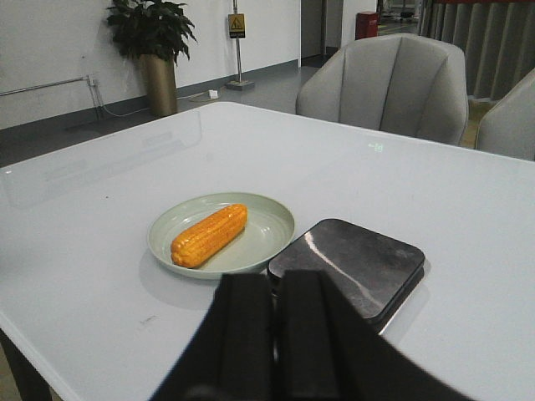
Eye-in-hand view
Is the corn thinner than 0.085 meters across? yes
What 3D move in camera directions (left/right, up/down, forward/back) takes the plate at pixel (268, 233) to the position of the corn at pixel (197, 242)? left by 0.087 meters, down by 0.003 meters and back by 0.074 meters
